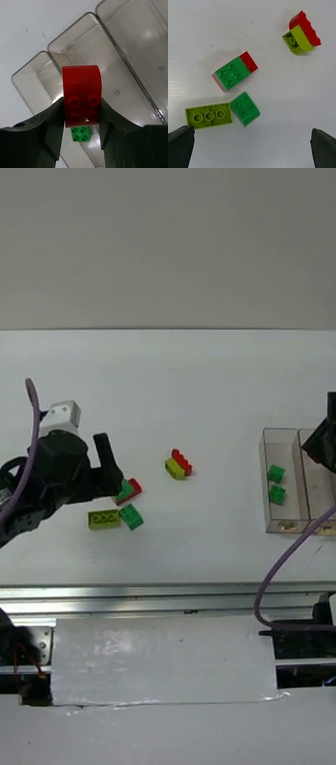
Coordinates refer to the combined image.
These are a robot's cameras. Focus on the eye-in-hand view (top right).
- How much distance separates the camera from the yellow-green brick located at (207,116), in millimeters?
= 317
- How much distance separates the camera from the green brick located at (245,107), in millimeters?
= 328
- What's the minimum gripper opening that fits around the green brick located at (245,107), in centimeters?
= 3.3
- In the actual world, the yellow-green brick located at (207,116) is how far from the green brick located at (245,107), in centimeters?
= 5.7
